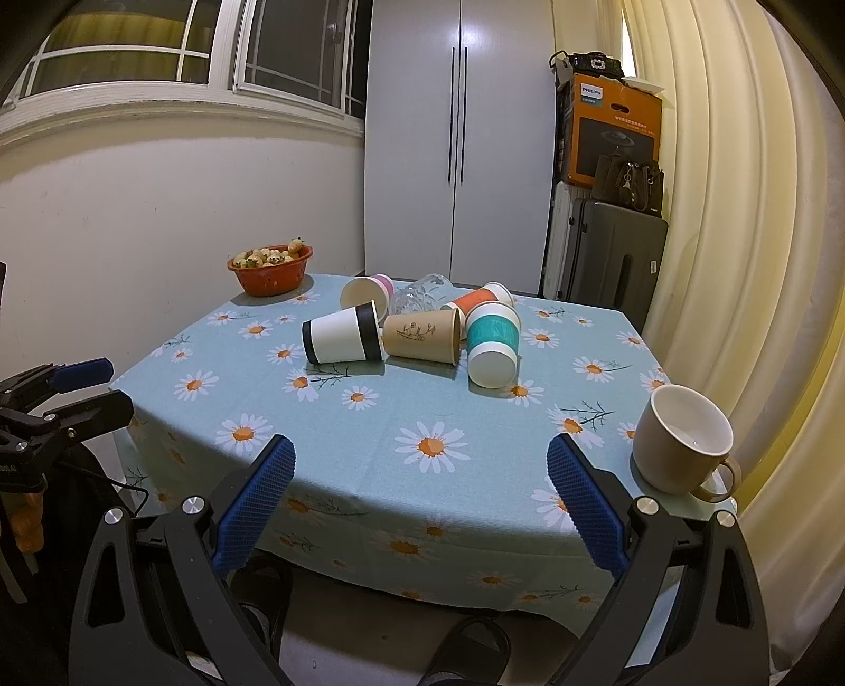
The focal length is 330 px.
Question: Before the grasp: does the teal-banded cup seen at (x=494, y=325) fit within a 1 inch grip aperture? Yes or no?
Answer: No.

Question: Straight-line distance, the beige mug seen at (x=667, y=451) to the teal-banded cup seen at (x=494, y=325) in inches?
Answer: 9.1 inches.

